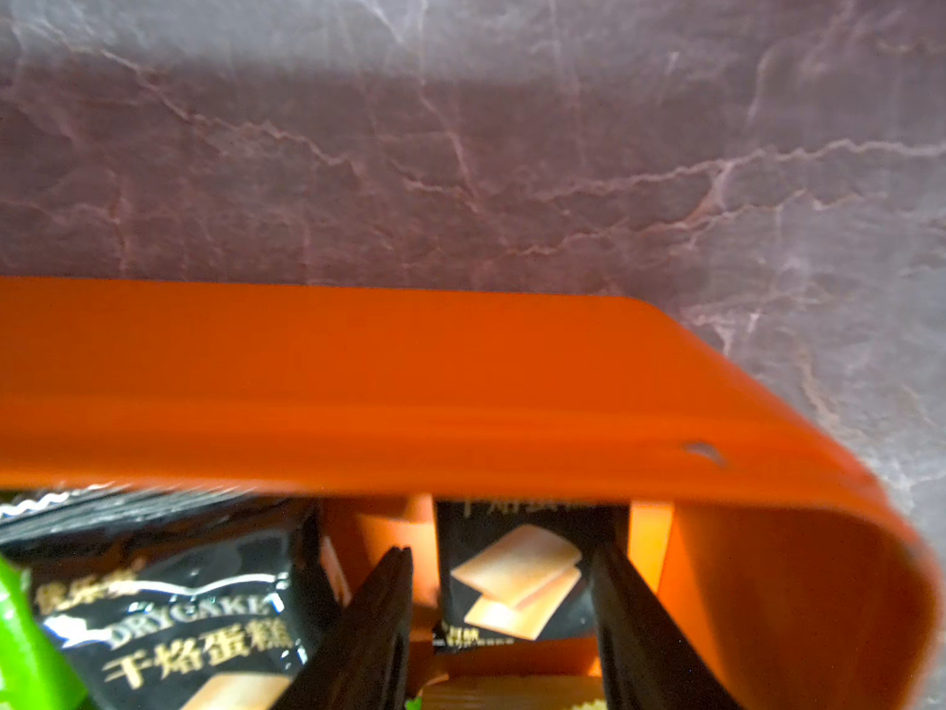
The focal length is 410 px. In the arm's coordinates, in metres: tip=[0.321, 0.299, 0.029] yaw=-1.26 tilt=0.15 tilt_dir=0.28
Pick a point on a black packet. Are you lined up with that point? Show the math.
Black packet: at (521, 571)
Where the gripper would land: (499, 570)
Offset right in the image ≈ 0.005 m
Offset up in the image ≈ 0.000 m
Image right, in the arm's axes = (cos(yaw), sin(yaw)) = (cos(-1.26), sin(-1.26)) = (0.306, -0.952)
Image up, in the arm's axes = (-sin(yaw), cos(yaw)) = (0.952, 0.306)
Move = offset right × image right + offset up × image up = 0.005 × (0.306, -0.952) + 0.000 × (0.952, 0.306) = (0.002, -0.005) m
Target = tip + move = (0.321, 0.299) + (0.002, -0.005) = (0.323, 0.294) m
Distance to move = √(0.002² + (-0.005)²) = 0.005 m
Lined up (within 0.02 m)? 0.005 < 0.02, so yes
